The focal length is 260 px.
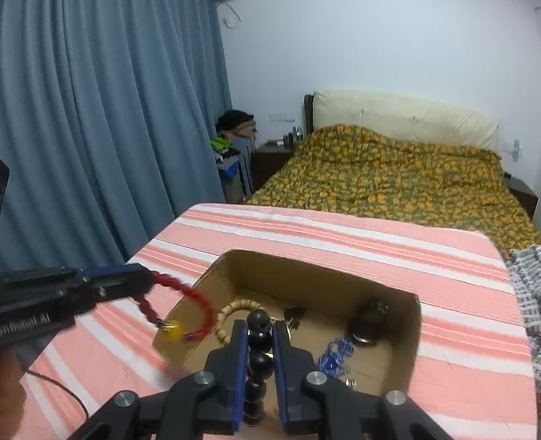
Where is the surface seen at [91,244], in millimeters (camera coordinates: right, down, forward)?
(-1006, 104, 1207)

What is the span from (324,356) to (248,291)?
6.98 inches

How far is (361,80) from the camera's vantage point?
189.3 centimetres

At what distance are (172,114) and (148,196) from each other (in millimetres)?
607

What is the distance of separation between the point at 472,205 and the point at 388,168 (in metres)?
0.641

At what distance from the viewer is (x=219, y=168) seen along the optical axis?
6.925 ft

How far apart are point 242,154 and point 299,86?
85.0 centimetres

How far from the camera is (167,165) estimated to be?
1.690 meters

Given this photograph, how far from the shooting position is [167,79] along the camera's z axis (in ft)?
4.965

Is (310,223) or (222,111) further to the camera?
(222,111)

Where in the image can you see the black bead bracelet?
(257,361)

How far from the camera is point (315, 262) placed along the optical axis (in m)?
0.494

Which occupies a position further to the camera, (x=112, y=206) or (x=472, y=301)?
(x=112, y=206)

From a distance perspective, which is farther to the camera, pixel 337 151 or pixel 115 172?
pixel 337 151

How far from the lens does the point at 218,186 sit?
2081 millimetres

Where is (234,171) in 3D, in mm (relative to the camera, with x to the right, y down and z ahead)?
(-309, -432, 2237)

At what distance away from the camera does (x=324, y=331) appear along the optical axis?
349mm

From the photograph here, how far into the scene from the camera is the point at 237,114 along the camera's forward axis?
2.410 meters
